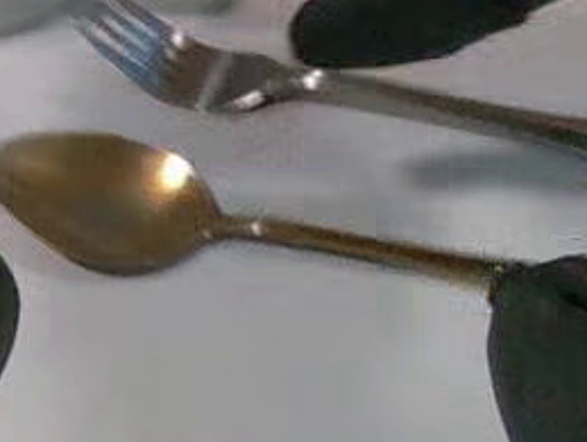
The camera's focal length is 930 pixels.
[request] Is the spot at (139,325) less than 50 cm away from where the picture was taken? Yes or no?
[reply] yes
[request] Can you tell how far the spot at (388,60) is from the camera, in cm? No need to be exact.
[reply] 20 cm
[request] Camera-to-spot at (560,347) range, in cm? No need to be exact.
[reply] 9 cm
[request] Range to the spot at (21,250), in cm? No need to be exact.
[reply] 25 cm
